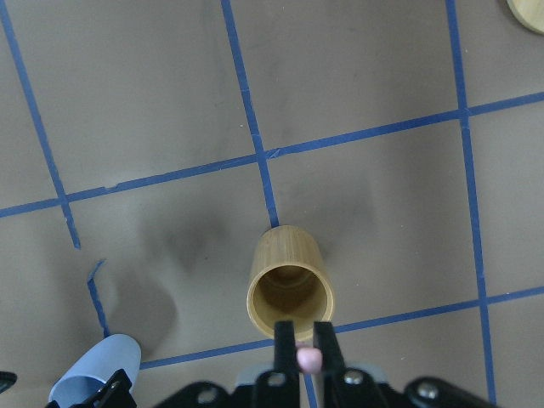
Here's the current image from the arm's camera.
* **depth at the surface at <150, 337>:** 51.5 cm.
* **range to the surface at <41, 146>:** 46.2 cm.
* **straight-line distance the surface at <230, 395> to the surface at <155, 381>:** 48.0 cm.
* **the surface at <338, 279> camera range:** 49.4 cm.
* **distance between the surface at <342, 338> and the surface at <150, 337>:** 24.8 cm.
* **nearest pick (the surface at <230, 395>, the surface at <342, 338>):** The surface at <230, 395>.
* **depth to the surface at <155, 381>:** 53.0 cm.
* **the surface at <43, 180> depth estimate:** 47.1 cm.
